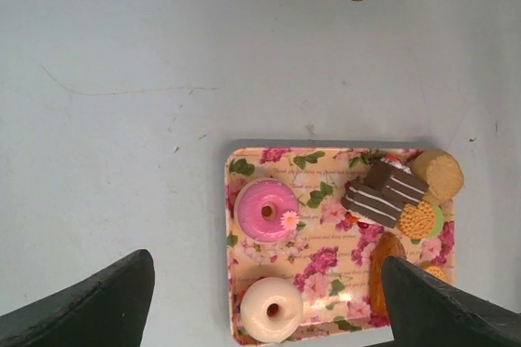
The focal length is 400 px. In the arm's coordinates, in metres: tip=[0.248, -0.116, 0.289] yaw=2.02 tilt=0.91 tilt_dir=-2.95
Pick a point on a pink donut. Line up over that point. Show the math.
Pink donut: at (266, 200)
Going straight down, the gripper lands at: (182, 229)
Gap right in the image ≈ 0.082 m
Gap up in the image ≈ 0.029 m
Image right, in the arm's axes = (cos(yaw), sin(yaw)) = (cos(2.02), sin(2.02)) = (-0.434, 0.901)
Image up, in the arm's axes = (-sin(yaw), cos(yaw)) = (-0.901, -0.434)
Move = gap right * image right + gap up * image up = 0.082 * (-0.434, 0.901) + 0.029 * (-0.901, -0.434) = (-0.062, 0.061) m
New position = tip + move = (0.248, -0.116) + (-0.062, 0.061) = (0.186, -0.055) m
Length of the move = sqrt((-0.062)^2 + 0.061^2) = 0.087 m
Already lined up (within 0.02 m)? 0.087 >= 0.02, so no
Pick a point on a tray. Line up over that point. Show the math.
Tray: at (332, 242)
Going straight down, the gripper lands at: (182, 229)
Gap right in the image ≈ 0.171 m
Gap up in the image ≈ -0.018 m
Image right, in the arm's axes = (cos(yaw), sin(yaw)) = (cos(2.02), sin(2.02)) = (-0.434, 0.901)
Image up, in the arm's axes = (-sin(yaw), cos(yaw)) = (-0.901, -0.434)
Move = gap right * image right + gap up * image up = 0.171 * (-0.434, 0.901) + (-0.018) * (-0.901, -0.434) = (-0.058, 0.162) m
New position = tip + move = (0.248, -0.116) + (-0.058, 0.162) = (0.190, 0.046) m
Length of the move = sqrt((-0.058)^2 + 0.162^2) = 0.172 m
Already lined up (within 0.02 m)? 0.172 >= 0.02, so no
